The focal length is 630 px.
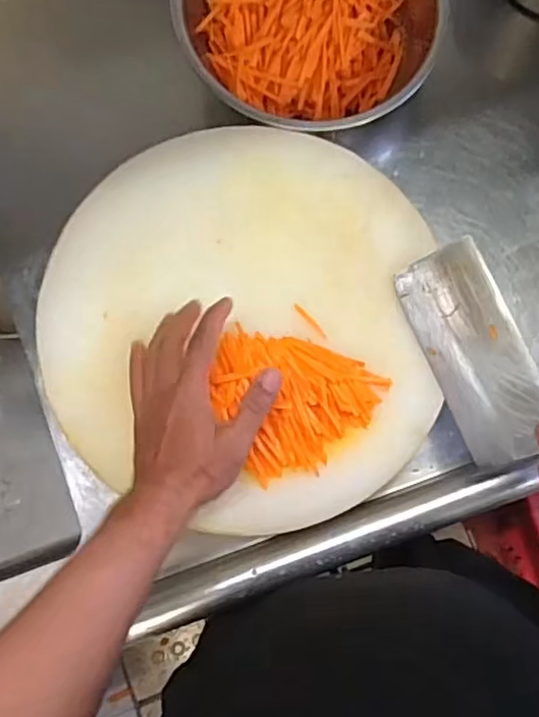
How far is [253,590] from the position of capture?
569 mm

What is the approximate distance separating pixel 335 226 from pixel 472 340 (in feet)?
0.52

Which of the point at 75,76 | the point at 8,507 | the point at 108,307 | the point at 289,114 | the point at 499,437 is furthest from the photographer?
the point at 8,507

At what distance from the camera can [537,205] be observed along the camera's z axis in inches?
25.14

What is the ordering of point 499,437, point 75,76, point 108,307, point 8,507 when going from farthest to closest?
point 8,507 → point 75,76 → point 108,307 → point 499,437

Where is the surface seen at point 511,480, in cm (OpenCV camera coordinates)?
(23.1, 11.6, 56.7)

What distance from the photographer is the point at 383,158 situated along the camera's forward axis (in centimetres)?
66.3

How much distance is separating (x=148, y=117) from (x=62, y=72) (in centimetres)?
9.3

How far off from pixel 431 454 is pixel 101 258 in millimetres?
359

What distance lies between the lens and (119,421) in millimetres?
543

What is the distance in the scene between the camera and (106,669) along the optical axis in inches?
16.08

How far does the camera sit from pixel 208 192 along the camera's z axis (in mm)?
587

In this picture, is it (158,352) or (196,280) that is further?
(196,280)

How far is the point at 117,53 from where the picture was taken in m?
0.72

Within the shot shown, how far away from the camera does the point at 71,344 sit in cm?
56.0

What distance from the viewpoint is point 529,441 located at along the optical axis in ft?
1.65

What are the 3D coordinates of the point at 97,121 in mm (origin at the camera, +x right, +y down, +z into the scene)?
(-184, -259, 735)

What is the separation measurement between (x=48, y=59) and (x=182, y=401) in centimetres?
44.0

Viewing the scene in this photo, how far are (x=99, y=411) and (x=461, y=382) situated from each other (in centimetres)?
30.7

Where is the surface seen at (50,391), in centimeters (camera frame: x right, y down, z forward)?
(-17.9, 2.9, 55.6)

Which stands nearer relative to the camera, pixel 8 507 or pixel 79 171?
pixel 79 171

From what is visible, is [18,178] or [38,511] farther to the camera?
[38,511]

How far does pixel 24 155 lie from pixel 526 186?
538 mm
